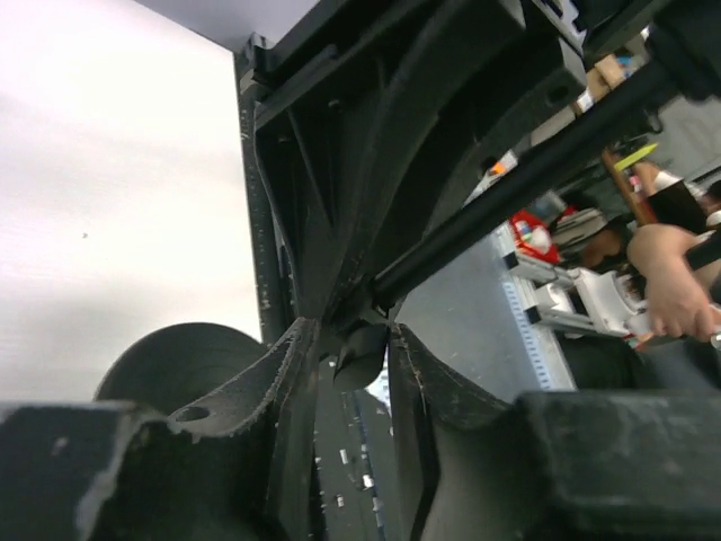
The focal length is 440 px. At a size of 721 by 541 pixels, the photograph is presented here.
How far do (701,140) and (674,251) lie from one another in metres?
2.69

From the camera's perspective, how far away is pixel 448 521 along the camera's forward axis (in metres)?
0.06

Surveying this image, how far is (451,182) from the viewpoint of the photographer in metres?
0.16

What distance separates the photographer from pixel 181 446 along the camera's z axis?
0.04 m

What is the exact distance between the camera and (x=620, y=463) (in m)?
0.03

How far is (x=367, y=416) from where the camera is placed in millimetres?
443

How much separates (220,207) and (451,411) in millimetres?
420

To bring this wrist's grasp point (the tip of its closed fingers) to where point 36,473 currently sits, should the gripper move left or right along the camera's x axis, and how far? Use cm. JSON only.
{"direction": "left", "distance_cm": 1.9}

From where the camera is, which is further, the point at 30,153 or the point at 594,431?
the point at 30,153

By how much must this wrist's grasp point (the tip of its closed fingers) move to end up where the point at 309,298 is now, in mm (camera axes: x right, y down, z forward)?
(-16, -9, 15)

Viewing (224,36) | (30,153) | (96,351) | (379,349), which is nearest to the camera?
(379,349)

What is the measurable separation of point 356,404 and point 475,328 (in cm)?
28.9

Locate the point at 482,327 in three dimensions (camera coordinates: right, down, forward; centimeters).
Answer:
(18.7, 8.4, 68.3)

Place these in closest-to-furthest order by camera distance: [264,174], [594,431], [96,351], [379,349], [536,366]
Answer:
[594,431], [379,349], [264,174], [96,351], [536,366]

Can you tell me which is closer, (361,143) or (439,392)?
(439,392)

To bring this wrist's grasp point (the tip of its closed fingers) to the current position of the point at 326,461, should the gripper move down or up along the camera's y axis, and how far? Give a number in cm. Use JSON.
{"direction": "down", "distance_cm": 15.0}

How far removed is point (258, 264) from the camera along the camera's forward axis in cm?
45.3

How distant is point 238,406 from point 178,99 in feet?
1.62

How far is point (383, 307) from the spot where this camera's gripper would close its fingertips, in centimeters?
1.5

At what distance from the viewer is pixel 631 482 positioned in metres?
0.03

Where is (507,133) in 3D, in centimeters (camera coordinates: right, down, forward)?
(5.1, -4.9, 15.3)

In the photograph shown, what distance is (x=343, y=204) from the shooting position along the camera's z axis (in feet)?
0.50

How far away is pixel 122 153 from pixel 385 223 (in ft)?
1.10

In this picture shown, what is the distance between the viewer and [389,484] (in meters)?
0.42

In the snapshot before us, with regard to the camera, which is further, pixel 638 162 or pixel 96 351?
pixel 638 162

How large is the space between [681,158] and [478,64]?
144.56 inches

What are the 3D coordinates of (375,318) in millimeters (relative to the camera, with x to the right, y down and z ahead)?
(5, 16, 154)
